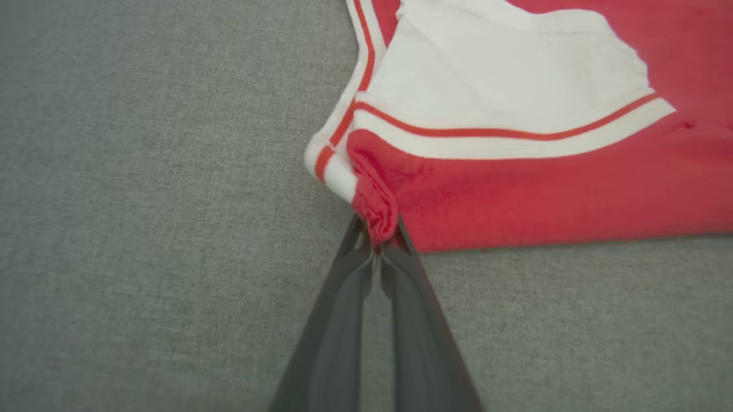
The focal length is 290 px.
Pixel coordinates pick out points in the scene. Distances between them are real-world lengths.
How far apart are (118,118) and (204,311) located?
0.105m

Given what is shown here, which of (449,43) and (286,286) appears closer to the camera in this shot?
(286,286)

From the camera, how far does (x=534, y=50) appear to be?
0.477 feet

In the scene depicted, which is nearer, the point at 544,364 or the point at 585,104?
the point at 544,364

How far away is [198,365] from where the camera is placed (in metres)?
0.109

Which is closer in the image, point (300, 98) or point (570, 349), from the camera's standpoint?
point (570, 349)

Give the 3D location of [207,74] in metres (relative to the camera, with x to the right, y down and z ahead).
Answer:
(-0.083, -0.069, 0.144)

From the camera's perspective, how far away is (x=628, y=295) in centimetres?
11.7

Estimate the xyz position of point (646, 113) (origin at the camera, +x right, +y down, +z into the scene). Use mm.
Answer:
(139, -46, 132)

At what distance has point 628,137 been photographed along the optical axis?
0.423 feet

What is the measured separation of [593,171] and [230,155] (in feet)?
0.544

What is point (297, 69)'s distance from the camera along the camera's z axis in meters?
0.145

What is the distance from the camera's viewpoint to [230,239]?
120 mm

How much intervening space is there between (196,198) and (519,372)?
15.3cm

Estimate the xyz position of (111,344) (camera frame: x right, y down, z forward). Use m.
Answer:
(-0.100, 0.055, 0.108)

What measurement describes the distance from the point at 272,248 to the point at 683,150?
0.198 metres

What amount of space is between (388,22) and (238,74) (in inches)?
3.44

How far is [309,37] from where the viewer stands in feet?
0.502

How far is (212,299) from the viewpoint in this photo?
114mm

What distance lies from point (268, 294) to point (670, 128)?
0.668 ft

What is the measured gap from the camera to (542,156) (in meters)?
0.123
